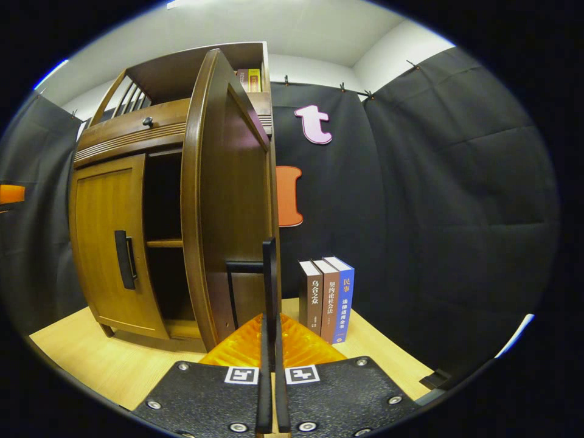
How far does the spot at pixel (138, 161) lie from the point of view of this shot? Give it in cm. 31.1 cm
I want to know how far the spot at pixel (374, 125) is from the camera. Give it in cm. 97.8 cm
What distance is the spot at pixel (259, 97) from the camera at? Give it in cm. 36.5 cm
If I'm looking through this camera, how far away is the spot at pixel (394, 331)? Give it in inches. 29.8 in
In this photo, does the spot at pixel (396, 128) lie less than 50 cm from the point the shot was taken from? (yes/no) no
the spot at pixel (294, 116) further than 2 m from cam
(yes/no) no
